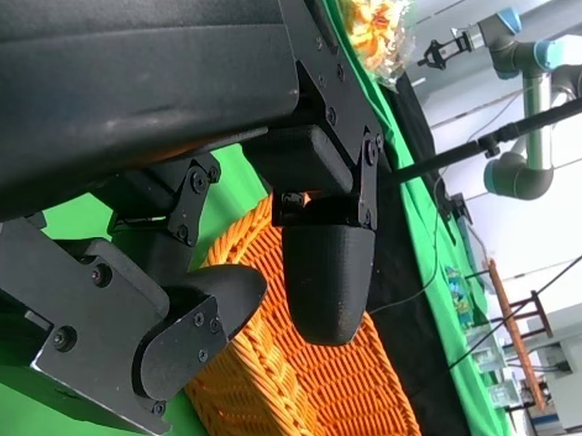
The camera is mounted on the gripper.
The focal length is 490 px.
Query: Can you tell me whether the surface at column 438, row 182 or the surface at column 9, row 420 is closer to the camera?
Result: surface at column 9, row 420
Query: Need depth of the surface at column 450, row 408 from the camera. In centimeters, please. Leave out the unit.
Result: 98
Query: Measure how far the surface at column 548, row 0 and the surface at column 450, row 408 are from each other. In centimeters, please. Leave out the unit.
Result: 136
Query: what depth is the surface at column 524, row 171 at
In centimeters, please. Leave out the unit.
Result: 141
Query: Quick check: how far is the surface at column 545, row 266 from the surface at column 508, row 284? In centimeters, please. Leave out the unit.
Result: 16
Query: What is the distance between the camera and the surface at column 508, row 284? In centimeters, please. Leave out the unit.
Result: 199
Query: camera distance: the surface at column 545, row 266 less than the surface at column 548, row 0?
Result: no
